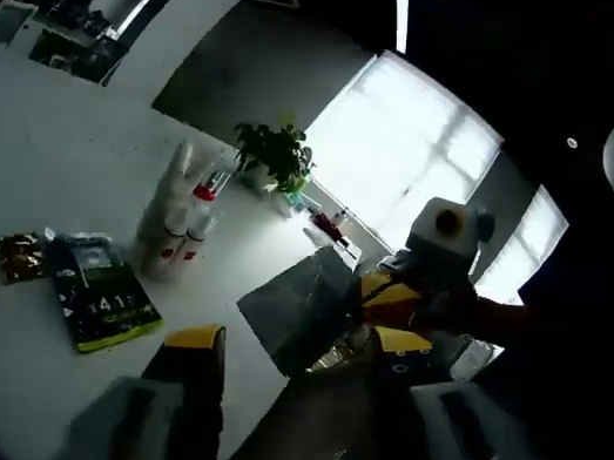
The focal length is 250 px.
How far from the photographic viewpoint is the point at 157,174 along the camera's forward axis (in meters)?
0.52

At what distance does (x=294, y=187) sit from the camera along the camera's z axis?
114.9 cm

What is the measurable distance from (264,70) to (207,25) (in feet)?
3.20

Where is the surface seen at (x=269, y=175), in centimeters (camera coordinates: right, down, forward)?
(-15.7, -22.8, 101.3)

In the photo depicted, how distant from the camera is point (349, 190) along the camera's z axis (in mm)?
2521

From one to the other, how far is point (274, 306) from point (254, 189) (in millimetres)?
987

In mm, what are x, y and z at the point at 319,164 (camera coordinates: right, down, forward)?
(140, -696, 2590)

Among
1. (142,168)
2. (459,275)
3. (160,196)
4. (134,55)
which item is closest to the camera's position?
(459,275)

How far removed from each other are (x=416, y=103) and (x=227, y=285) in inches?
106.20

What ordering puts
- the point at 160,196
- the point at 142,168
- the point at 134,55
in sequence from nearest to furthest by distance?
the point at 160,196 → the point at 142,168 → the point at 134,55

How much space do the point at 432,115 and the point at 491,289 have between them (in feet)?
6.51

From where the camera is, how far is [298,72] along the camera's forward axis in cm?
249.8

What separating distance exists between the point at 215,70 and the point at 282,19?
3.915 ft

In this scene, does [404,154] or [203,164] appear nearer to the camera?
[203,164]

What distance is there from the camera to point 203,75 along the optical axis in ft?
8.86

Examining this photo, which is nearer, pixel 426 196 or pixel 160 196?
pixel 160 196

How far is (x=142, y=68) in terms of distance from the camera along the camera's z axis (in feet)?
6.02

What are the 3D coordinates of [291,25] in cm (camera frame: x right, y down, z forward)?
(-18.3, -271.1, 245.7)

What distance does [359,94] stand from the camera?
2423mm

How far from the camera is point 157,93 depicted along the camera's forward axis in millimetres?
2264

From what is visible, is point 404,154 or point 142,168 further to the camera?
point 404,154

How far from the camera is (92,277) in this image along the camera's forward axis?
19.7 cm

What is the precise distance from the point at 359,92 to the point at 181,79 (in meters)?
2.52
